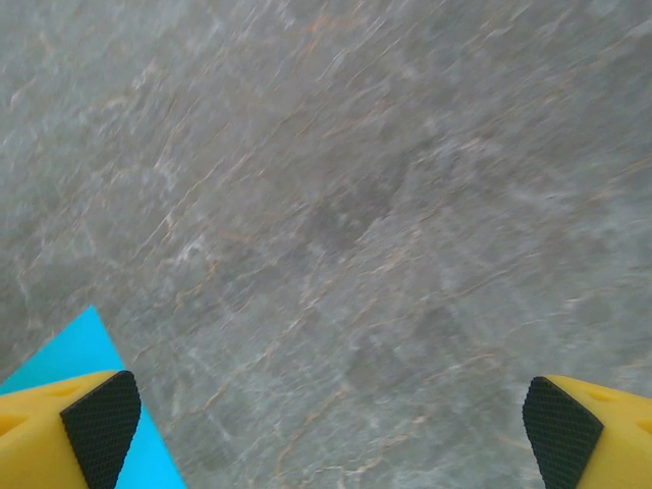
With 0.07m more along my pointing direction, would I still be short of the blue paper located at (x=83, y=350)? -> Yes.
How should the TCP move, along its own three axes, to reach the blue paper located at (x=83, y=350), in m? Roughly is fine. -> Left 0.18m, down 0.12m and forward 0.15m.
